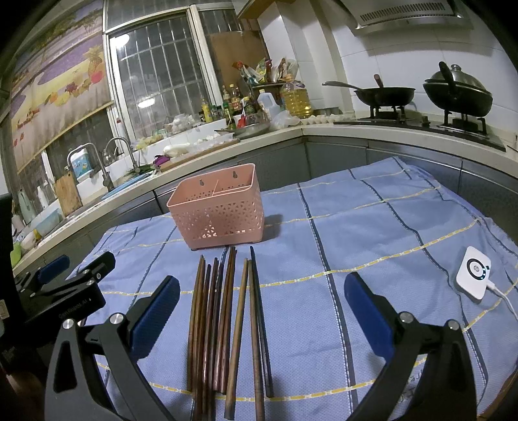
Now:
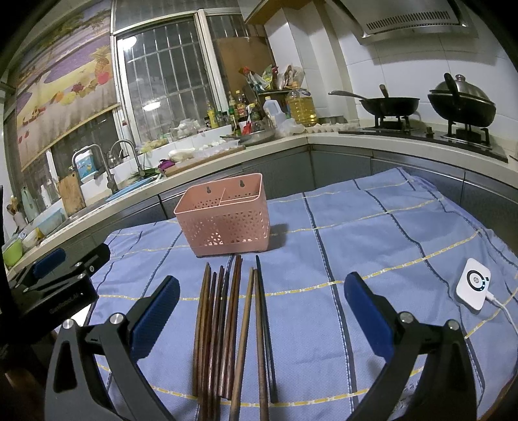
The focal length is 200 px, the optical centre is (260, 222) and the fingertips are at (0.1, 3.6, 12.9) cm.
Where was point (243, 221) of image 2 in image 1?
[236, 211]
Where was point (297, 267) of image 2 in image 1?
[292, 258]
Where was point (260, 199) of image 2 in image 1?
[252, 190]
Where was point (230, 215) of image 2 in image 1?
[222, 206]
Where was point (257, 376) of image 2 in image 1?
[252, 369]
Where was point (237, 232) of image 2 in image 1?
[230, 224]
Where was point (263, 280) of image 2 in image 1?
[257, 271]
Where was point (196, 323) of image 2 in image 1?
[190, 316]
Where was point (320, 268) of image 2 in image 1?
[316, 259]
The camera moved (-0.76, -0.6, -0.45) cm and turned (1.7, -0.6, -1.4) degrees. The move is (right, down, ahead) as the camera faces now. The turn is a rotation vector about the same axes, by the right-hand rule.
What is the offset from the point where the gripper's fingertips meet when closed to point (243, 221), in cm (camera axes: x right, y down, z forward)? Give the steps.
Same point in image 1: (236, 211)
Lens distortion: small
Without the rotation = (236, 211) rotated by (-1.7, 0.6, 1.4) degrees = (238, 216)
Shift in x = 238 - 243 = -5 px, too small to triangulate
Estimated depth: about 33.2 cm
Right of the camera = (x - centre x) * depth / focal length = (243 - 260) * 33.2 / 200 = -2.8 cm
Down from the camera = (y - centre y) * depth / focal length = (221 - 222) * 33.2 / 200 = -0.2 cm
From the fingertips = (right, down, depth) - fingertips = (-2.8, -0.2, 33.2) - (0.1, 3.6, 12.9) = (-2.9, -3.8, 20.3) cm
Between the fingers? no
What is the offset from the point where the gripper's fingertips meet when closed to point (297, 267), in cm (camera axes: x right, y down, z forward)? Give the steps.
Same point in image 1: (292, 258)
Lens distortion: small
Without the rotation = (292, 258) rotated by (-1.7, 0.6, 1.4) degrees = (293, 265)
Shift in x = 293 - 297 = -4 px, too small to triangulate
Estimated depth: about 30.2 cm
Right of the camera: about 5.8 cm
Down from the camera: about 7.1 cm
From the fingertips = (right, down, depth) - fingertips = (5.8, 7.1, 30.2) - (0.1, 3.6, 12.9) = (5.7, 3.5, 17.3) cm
Between the fingers? no
